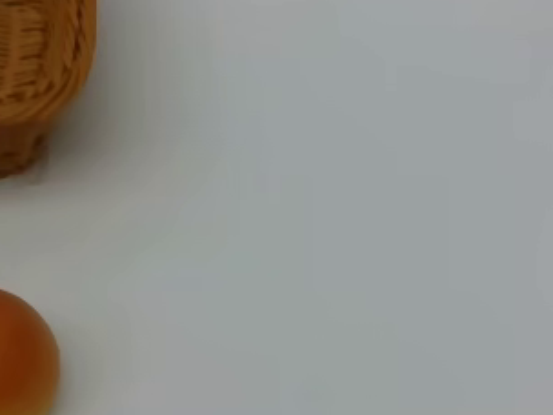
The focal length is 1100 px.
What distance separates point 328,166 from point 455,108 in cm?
8.5

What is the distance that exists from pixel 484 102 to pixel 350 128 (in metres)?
0.077

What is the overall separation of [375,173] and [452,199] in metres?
0.039

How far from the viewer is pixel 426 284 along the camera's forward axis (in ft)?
1.678

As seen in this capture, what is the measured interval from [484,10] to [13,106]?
0.310 meters

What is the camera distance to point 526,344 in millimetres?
491

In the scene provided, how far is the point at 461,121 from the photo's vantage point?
59.8 cm

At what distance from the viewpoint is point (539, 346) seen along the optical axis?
491 millimetres

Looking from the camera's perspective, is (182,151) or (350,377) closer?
(350,377)

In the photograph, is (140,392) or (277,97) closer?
(140,392)

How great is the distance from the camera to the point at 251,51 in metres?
0.631

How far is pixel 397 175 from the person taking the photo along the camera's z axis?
56.4 cm

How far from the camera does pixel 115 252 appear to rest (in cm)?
51.2

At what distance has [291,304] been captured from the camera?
497 millimetres

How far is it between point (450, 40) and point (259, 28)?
4.26 inches

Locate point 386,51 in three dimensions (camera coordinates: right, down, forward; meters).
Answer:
(0.061, -0.087, 0.638)

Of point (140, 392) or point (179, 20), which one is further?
point (179, 20)

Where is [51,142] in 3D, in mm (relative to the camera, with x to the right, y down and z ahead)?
(-115, -33, 564)

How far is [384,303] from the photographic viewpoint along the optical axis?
502 millimetres

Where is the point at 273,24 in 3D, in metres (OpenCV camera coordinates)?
(-0.002, -0.106, 0.651)

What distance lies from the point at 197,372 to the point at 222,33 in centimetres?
24.4
